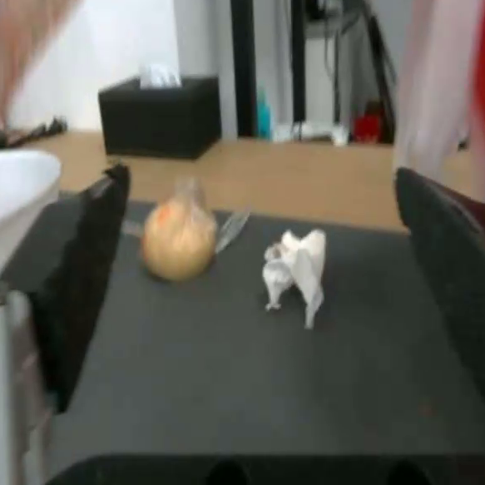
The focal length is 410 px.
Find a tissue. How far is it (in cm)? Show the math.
Position in the image: (295, 269)
Endpoints: (262, 277), (321, 279)
Apparent span = √((321 - 262)² + (279 - 277)²) = 59 px
Actual span ≈ 5.5 cm
Distance = focal length × actual span / apparent span = 410 × 5.5 / 59 = 38.2 cm
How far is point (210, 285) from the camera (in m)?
0.421
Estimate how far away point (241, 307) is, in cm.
39.0
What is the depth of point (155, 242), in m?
0.418
